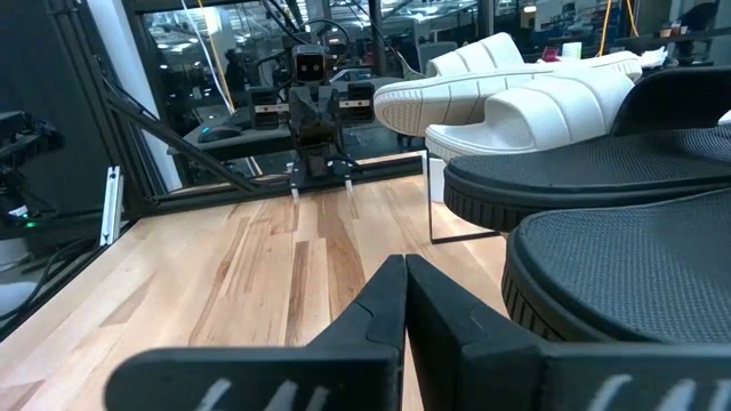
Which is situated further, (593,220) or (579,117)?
(579,117)

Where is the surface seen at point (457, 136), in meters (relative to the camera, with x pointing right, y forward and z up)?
(0.065, 0.283, 0.054)

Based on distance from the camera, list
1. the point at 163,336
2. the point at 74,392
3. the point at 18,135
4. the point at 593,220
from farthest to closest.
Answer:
1. the point at 18,135
2. the point at 163,336
3. the point at 74,392
4. the point at 593,220

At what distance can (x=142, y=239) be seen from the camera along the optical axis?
63.3 cm

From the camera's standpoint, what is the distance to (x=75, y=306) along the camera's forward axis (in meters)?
0.454

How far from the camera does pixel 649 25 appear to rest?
3936mm

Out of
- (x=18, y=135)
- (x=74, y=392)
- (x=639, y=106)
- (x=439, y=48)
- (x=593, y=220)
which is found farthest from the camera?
(x=439, y=48)

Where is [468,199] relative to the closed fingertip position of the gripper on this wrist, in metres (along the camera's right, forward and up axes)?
(0.040, 0.086, 0.023)

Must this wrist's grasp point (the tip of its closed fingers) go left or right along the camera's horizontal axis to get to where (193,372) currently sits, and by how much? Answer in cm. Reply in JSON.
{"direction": "left", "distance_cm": 2.8}

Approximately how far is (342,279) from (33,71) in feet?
2.154

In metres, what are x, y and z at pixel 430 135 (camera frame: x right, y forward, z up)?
(0.047, 0.300, 0.058)

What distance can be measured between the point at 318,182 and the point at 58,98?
478mm

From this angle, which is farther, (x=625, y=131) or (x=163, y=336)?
(x=163, y=336)

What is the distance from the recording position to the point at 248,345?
14.04 inches

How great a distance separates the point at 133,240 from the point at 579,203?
68.7cm

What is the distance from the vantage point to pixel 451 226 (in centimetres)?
54.1

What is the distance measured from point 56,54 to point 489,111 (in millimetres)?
724

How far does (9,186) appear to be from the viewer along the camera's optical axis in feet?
2.187

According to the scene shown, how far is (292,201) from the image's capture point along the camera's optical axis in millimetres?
722

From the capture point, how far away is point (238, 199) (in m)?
0.755

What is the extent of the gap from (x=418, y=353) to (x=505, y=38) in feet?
1.112

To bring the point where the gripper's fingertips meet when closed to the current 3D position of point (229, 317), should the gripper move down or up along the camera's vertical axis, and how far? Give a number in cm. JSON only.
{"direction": "down", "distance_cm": 10.2}

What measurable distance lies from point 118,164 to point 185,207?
139 millimetres

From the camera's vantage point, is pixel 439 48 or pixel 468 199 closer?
pixel 468 199

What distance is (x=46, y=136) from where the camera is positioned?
60.1 cm

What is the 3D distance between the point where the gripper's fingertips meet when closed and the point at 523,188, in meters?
0.099

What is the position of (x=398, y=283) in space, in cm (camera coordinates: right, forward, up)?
(0.6, 8.3, -1.7)
